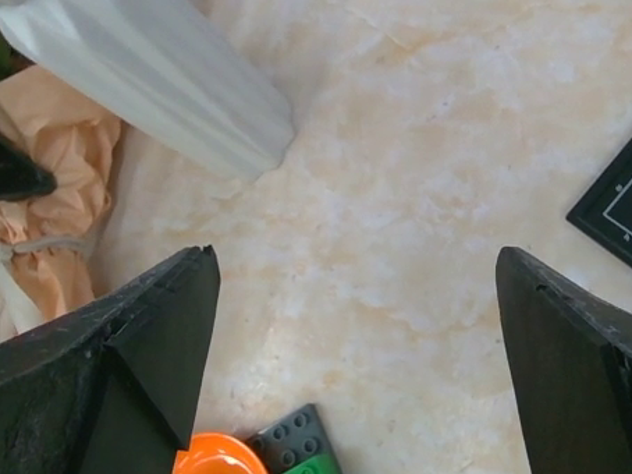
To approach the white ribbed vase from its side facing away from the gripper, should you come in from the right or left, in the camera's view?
left
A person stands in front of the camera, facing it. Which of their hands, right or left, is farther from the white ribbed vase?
left
